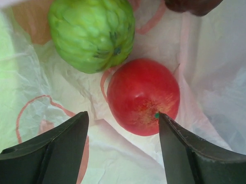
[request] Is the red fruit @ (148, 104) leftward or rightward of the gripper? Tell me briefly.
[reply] Right, as far as I can tell.
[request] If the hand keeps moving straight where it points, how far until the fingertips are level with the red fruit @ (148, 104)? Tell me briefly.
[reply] The red fruit @ (148, 104) is 11 mm ahead.
